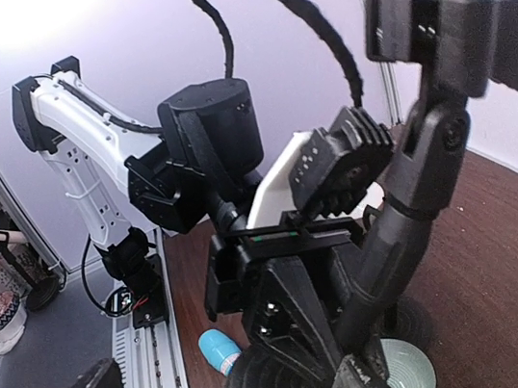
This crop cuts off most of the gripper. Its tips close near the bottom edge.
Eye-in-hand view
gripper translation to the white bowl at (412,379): 198 millimeters to the right, 190 millimeters down and 107 millimeters forward
